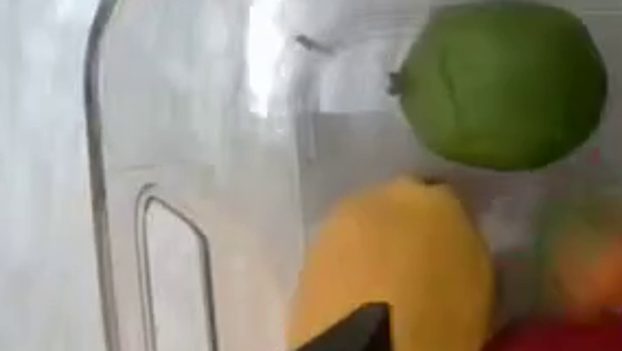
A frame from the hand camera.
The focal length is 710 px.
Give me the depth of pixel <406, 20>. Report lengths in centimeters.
21.5
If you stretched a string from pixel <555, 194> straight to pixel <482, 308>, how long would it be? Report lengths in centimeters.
5.0
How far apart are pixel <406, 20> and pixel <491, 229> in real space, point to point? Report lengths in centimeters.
6.9
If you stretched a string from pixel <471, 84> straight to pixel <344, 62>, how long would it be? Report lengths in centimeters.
5.8
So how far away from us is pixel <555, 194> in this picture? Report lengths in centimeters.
21.3
